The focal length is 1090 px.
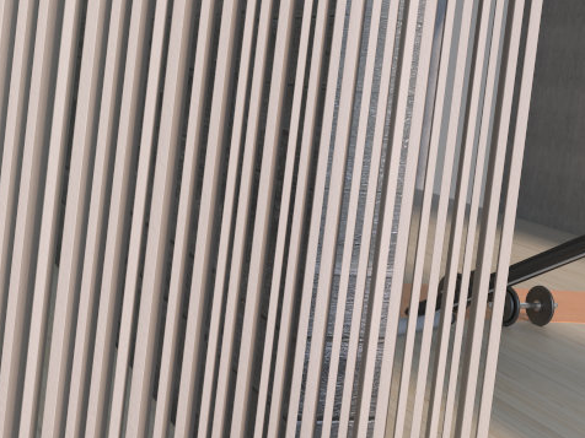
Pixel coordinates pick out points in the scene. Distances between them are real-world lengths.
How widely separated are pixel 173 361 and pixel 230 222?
213 millimetres

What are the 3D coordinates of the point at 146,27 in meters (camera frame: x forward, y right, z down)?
(1.46, -0.20, -0.26)

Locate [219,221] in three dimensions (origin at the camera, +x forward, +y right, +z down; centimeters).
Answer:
(267, -18, 0)

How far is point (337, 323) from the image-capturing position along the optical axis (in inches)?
63.0

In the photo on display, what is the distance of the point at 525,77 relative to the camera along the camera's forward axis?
1647 mm

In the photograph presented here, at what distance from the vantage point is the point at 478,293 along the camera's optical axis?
5.51ft

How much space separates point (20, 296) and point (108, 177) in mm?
194

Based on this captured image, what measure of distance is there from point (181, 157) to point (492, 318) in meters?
1.51

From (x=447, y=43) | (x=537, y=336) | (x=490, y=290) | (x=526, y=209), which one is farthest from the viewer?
(x=526, y=209)

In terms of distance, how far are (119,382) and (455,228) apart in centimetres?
54

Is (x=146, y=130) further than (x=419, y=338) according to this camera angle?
No

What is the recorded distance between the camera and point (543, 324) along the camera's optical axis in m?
4.77

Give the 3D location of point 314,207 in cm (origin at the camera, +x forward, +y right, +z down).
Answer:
(156, 3, -2)

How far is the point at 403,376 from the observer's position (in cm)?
165

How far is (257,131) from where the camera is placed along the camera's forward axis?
5.04 feet

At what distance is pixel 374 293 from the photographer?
63.6 inches

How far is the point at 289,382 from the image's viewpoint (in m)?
2.17

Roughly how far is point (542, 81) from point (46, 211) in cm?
795

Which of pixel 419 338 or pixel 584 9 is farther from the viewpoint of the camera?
pixel 584 9

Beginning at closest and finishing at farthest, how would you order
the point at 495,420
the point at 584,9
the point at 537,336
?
the point at 495,420 < the point at 537,336 < the point at 584,9

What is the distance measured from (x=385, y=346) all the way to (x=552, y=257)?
232 centimetres

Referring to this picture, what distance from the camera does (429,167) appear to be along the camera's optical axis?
161 cm

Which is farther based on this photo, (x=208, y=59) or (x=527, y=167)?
(x=527, y=167)
